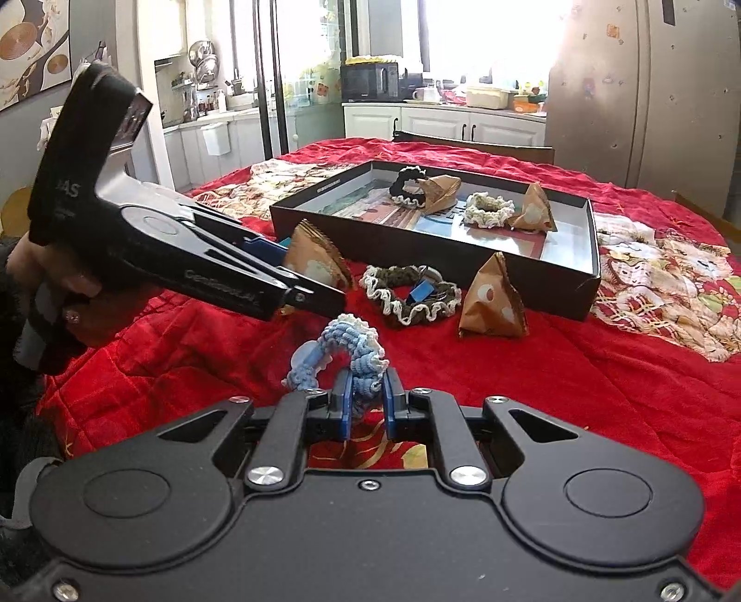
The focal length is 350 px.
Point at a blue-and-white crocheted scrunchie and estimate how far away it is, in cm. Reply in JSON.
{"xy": [348, 333], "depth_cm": 14.2}
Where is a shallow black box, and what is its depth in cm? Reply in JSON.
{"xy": [559, 283], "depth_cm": 22.7}
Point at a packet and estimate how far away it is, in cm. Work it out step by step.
Location: (492, 306)
Opposite edges: (493, 335), (497, 252)
Size in the image = √((497 − 493)² + (335 − 252)²) = 83 px
Physical size ≈ 5.7 cm
Depth = focal length × physical size ÷ size in the image = 350 × 5.7 ÷ 83 = 24.0 cm
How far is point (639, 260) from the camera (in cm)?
29.3
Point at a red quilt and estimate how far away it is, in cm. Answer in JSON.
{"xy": [649, 393], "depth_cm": 16.3}
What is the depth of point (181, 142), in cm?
315.3
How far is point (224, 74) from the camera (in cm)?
312.7
